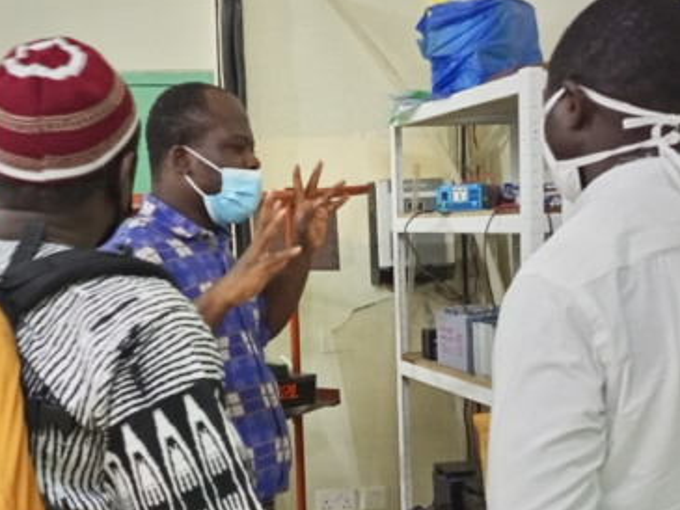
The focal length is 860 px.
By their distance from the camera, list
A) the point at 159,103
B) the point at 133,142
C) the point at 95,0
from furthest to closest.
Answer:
the point at 95,0 → the point at 159,103 → the point at 133,142

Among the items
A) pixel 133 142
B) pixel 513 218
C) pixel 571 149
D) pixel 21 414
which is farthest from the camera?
pixel 513 218

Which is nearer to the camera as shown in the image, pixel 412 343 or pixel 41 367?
pixel 41 367

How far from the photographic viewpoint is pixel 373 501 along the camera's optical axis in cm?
321

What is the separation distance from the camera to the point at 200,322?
772 mm

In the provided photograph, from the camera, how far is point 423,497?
10.6 ft

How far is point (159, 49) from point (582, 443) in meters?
2.47

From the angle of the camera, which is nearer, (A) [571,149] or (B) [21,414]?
(B) [21,414]

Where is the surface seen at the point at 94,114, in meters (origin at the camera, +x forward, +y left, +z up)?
(0.80, 0.23, 0.13)

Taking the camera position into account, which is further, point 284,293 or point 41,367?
point 284,293

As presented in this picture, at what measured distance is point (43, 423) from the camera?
71cm

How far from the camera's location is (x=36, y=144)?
2.57 ft

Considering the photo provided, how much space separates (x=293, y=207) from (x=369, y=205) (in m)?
1.49

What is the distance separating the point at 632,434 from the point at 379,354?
233cm

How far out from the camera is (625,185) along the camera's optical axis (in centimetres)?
99

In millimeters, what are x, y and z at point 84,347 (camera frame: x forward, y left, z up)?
(712, 218, -79)

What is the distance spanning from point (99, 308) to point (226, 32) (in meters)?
2.44

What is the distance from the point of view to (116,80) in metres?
0.84

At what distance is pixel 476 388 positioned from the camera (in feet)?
7.60

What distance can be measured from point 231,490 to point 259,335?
1.10 metres

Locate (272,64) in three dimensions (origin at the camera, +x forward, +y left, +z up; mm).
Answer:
(3123, 248, 681)

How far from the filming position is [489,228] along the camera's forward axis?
228 cm

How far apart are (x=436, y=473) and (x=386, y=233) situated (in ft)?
2.86
